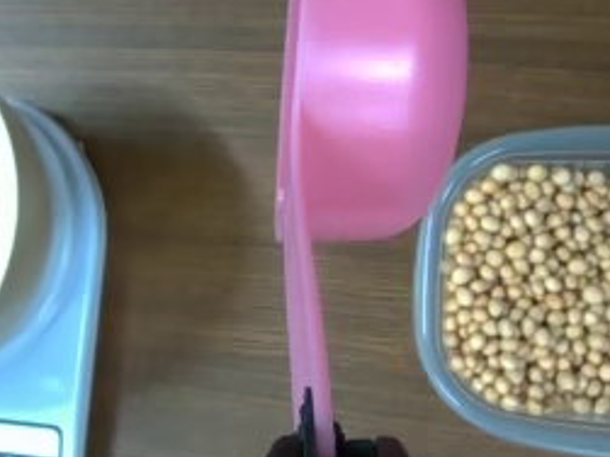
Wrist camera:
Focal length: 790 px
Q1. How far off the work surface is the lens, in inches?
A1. 14.8in

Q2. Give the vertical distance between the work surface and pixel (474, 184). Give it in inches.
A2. 2.7in

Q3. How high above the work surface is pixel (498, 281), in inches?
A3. 2.4in

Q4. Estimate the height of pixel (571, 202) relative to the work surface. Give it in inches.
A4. 2.2in

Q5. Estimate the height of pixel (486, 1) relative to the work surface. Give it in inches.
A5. 0.0in

